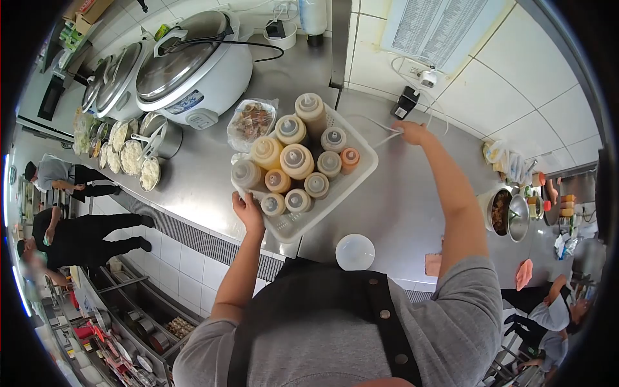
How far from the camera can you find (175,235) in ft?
5.327

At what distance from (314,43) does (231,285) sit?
89.3 centimetres

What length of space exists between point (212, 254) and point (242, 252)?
54.90 inches

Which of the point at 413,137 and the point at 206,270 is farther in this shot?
the point at 206,270

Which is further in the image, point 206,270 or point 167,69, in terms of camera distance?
point 206,270

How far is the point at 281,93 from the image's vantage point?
81.2 centimetres

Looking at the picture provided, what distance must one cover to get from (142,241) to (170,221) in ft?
1.951

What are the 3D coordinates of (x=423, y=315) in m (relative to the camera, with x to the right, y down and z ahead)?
(0.148, 0.159, 0.192)

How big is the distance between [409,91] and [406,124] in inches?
4.13

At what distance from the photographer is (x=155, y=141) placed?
57.8 cm

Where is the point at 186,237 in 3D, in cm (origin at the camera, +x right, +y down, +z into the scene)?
(-117.7, 41.4, 159.9)

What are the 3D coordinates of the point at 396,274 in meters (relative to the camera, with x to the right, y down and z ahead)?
(0.269, 0.248, 0.537)

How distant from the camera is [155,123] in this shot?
60.3 cm

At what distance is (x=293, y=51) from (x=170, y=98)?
22.11 inches

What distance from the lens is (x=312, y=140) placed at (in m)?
0.491

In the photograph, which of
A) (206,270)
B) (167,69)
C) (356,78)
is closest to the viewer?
(167,69)

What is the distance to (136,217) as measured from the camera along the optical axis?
65.52 inches

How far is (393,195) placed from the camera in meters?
0.802

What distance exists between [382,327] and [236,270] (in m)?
0.351

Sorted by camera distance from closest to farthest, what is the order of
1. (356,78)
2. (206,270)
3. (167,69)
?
(167,69)
(356,78)
(206,270)

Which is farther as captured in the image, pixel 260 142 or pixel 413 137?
pixel 413 137

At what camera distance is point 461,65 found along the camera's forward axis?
31.4 centimetres

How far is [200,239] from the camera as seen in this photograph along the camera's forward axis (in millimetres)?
1577
